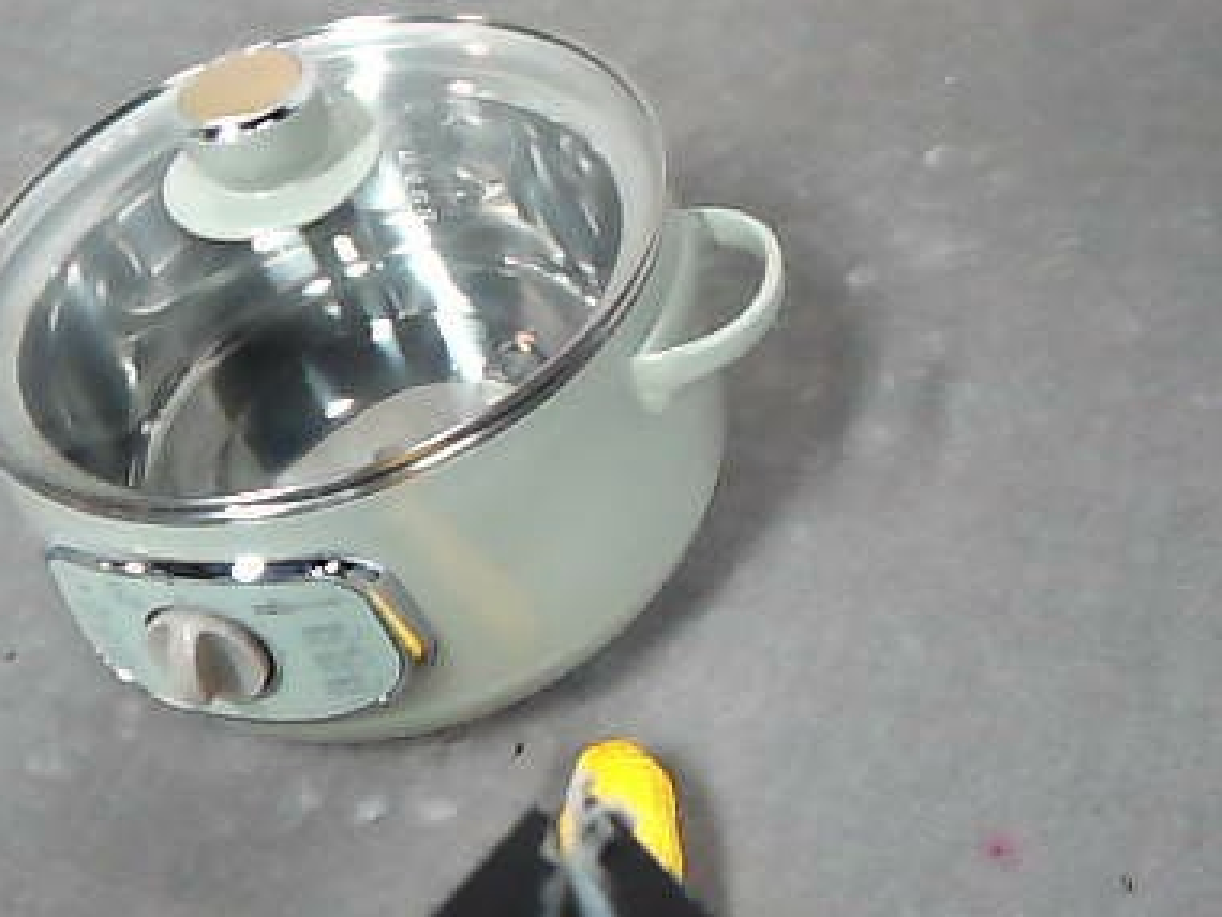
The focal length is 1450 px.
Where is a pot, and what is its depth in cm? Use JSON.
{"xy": [525, 545], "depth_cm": 43.0}
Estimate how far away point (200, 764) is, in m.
0.516
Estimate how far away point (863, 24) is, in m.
0.714
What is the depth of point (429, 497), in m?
0.400
